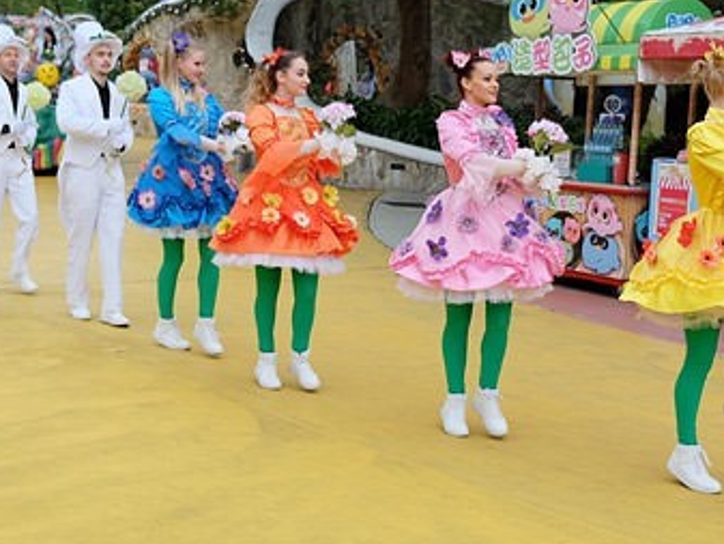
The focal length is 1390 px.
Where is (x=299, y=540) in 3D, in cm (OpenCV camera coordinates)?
(-20, 86, 445)

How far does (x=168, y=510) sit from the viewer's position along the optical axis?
15.4ft

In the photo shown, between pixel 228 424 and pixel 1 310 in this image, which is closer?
pixel 228 424

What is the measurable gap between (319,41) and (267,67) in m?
19.3

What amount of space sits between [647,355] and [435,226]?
2936 millimetres

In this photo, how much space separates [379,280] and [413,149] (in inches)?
346

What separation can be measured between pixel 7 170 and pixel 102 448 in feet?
13.8

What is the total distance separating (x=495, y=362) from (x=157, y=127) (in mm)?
2569

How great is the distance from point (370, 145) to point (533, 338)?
36.1 feet

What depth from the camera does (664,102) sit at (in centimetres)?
1294

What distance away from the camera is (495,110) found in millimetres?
6087

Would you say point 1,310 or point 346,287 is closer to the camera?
point 1,310

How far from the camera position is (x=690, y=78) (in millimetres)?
5661

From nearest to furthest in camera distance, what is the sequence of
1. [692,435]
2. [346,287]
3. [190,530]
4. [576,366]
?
[190,530], [692,435], [576,366], [346,287]

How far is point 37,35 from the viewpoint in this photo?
1929 cm

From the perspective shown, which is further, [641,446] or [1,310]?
[1,310]

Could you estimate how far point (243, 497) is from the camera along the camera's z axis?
489 centimetres

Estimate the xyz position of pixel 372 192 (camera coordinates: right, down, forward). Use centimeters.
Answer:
(15, -109, 1908)

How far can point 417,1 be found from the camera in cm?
2177

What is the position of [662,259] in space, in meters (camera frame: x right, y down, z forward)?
(1.17, -0.05, 5.37)

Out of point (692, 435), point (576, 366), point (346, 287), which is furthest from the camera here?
point (346, 287)

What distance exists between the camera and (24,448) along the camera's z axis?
17.7ft

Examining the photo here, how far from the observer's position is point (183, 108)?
296 inches
